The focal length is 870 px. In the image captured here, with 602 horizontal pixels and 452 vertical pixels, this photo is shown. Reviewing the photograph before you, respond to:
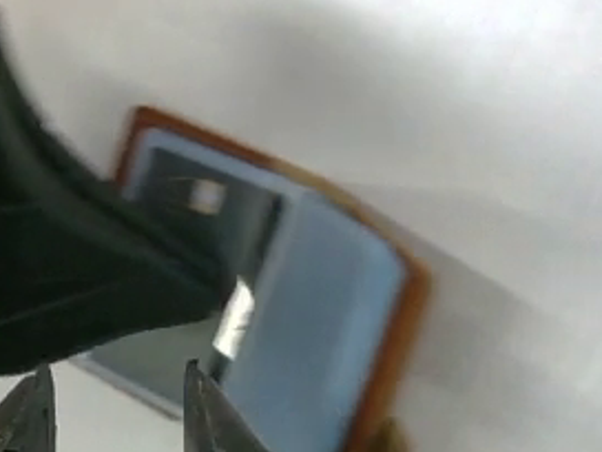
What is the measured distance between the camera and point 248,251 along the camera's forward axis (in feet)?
0.97

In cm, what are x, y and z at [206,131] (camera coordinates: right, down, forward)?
(-3.4, -3.3, 30.8)

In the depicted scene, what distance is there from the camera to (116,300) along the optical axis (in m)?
0.27

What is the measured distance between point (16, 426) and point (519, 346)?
192mm

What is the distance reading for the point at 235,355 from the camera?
299 mm

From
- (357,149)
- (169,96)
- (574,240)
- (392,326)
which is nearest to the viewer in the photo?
(392,326)

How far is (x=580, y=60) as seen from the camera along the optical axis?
263 millimetres

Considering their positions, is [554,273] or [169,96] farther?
[169,96]

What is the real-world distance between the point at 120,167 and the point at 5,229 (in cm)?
8.5

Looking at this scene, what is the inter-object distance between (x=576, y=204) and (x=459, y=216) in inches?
1.30

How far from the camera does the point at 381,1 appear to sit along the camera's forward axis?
0.28 meters

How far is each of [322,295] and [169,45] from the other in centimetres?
10.7

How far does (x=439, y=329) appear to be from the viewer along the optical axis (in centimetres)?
28.2

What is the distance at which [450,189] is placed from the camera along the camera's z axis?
27.8 centimetres

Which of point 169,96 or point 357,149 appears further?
point 169,96

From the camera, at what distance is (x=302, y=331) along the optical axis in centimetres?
28.4

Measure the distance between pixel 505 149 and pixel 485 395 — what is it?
0.245 ft

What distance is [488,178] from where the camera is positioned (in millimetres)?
274

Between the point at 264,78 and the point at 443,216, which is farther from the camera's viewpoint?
the point at 264,78

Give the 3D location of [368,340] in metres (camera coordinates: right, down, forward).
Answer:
(0.019, 0.033, 0.255)

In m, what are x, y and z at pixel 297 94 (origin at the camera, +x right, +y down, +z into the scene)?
(-0.002, -0.043, 0.296)

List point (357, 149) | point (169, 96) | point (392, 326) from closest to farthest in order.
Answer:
point (392, 326) → point (357, 149) → point (169, 96)

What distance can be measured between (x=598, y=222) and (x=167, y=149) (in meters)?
0.14
